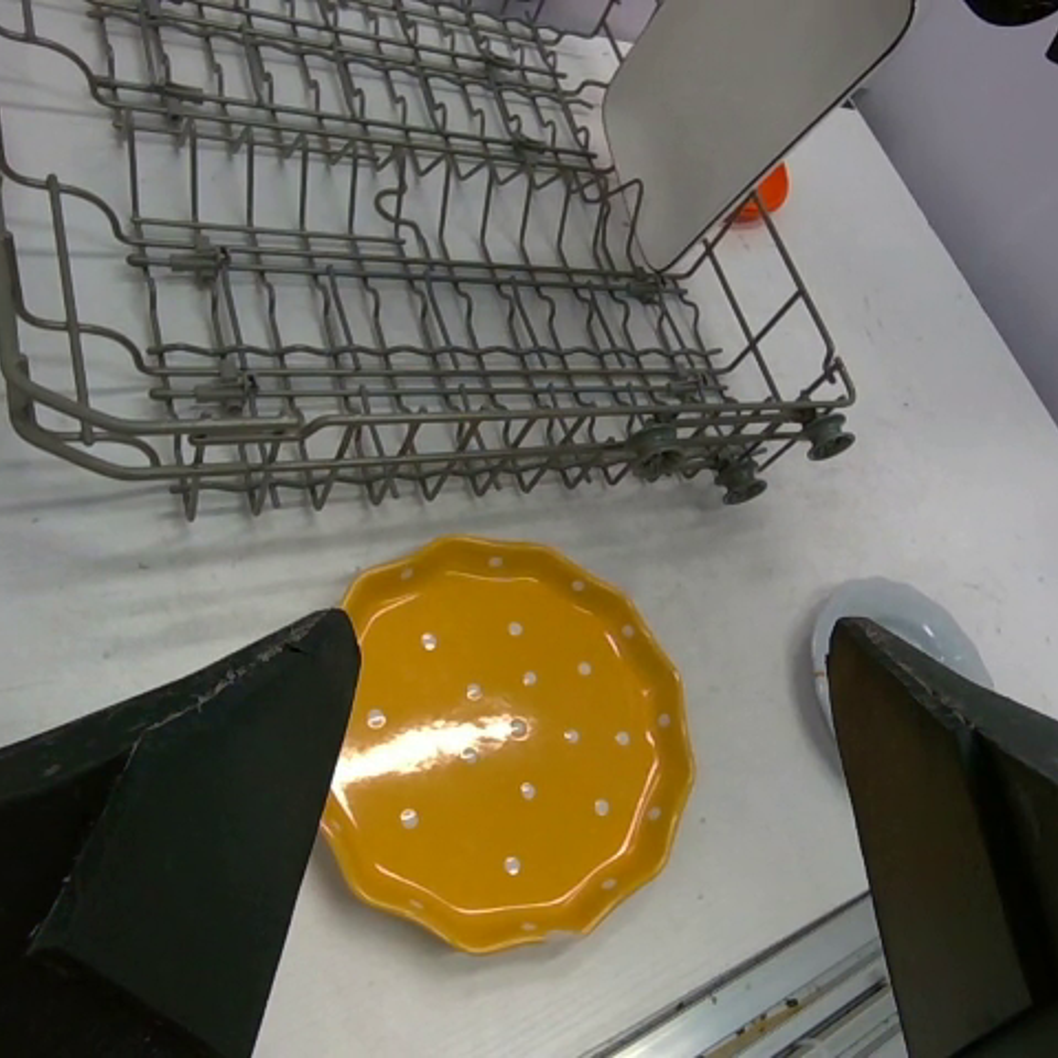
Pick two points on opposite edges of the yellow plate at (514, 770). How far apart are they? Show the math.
True size ≈ 19.2 cm
Opposite edges: (492, 949), (533, 545)
Size in the image = √((533 - 492)² + (949 - 545)²) = 406 px
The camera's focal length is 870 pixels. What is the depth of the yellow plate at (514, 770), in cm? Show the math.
Depth = focal length · true size / size in the image = 870 · 19.2 / 406 = 41.1 cm
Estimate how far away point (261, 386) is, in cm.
44.4
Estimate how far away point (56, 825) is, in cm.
7.2
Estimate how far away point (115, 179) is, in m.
0.462
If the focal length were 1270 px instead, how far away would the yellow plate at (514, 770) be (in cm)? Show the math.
Depth = focal length · true size / size in the image = 1270 · 19.2 / 406 = 60.1 cm
